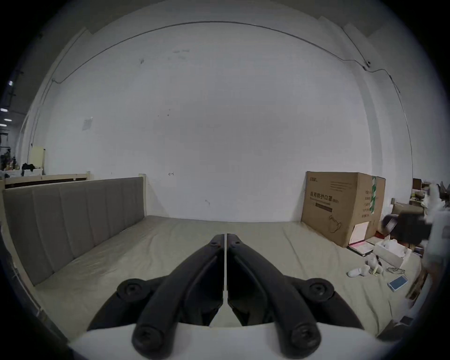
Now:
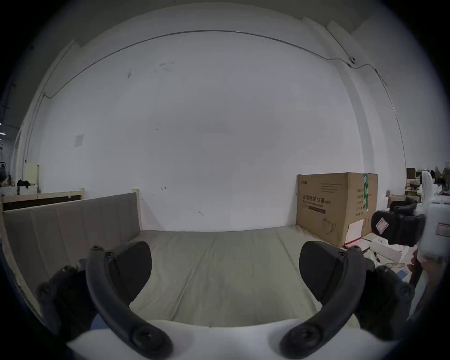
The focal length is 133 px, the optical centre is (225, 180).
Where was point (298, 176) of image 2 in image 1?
[307, 172]
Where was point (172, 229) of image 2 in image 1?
[177, 217]
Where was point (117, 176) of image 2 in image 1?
[124, 160]
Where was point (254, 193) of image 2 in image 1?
[262, 186]
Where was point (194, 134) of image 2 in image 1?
[206, 121]
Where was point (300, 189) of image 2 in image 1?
[308, 186]
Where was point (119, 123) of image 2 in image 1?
[129, 108]
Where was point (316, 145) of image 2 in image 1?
[326, 143]
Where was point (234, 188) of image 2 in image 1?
[243, 179]
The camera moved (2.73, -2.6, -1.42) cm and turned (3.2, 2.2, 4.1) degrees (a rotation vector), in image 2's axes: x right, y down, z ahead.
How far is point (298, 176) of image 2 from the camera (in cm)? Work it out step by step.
Same point in image 1: (307, 172)
Lens distortion: too large to triangulate
Estimated depth ≈ 118.2 cm
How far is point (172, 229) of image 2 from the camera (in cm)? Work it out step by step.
Same point in image 1: (177, 217)
Lens distortion: too large to triangulate
Estimated depth ≈ 109.3 cm
